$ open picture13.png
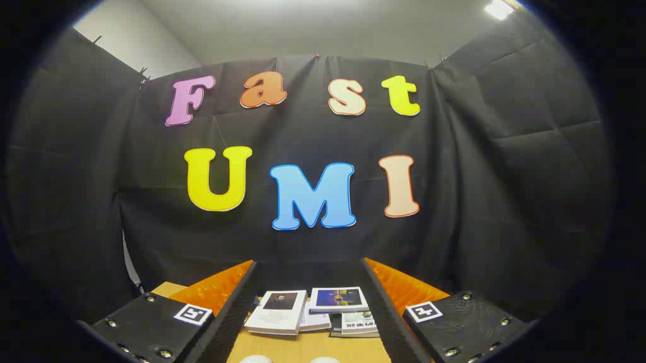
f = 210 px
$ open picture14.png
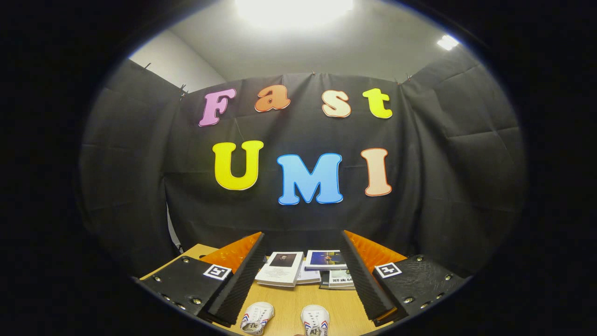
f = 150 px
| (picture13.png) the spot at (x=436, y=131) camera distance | 87 centimetres |
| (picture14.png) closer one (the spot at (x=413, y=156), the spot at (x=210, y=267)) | The spot at (x=210, y=267) |
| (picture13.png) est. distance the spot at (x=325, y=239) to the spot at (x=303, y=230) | 10 centimetres |
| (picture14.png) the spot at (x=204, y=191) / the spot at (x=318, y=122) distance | 88 centimetres |
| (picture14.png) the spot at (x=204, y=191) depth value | 85 centimetres |
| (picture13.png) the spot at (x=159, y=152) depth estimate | 85 centimetres |
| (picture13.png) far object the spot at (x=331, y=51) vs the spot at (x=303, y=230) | The spot at (x=331, y=51) |
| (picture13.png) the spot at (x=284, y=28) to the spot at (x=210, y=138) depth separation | 88 centimetres |
